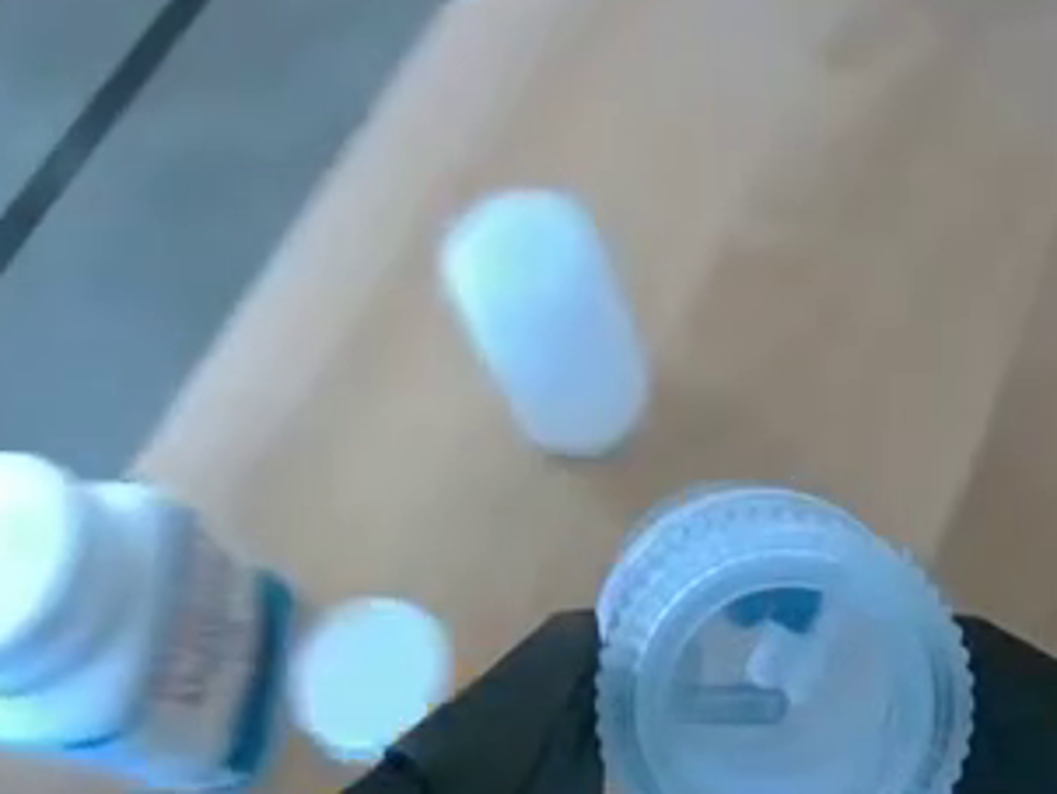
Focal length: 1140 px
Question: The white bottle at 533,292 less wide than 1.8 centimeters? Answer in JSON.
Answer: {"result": false}

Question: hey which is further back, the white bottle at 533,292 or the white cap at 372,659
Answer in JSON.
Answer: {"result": "white bottle"}

